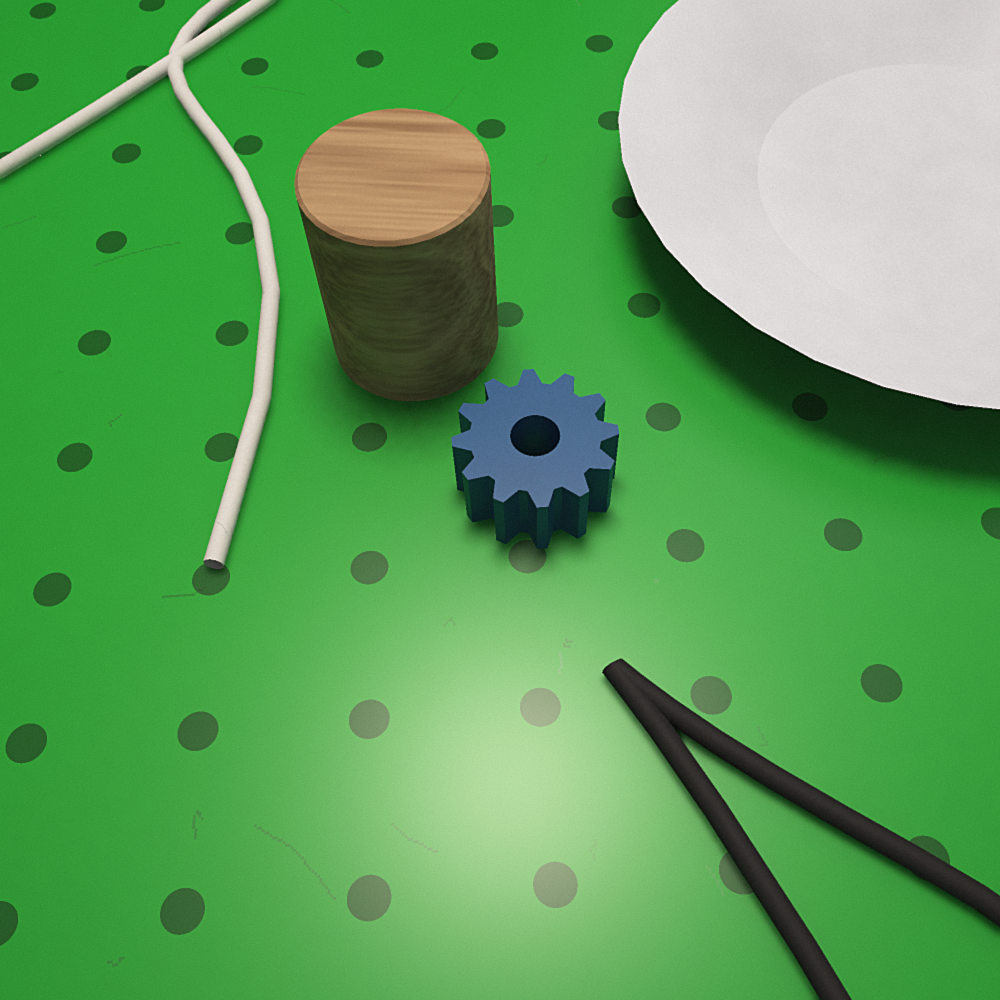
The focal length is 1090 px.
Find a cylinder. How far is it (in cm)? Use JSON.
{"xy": [403, 250], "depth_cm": 20.9}
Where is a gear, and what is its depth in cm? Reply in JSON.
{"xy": [535, 481], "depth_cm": 21.9}
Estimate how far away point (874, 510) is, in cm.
23.3
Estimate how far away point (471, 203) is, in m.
0.212
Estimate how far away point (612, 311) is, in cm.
26.4
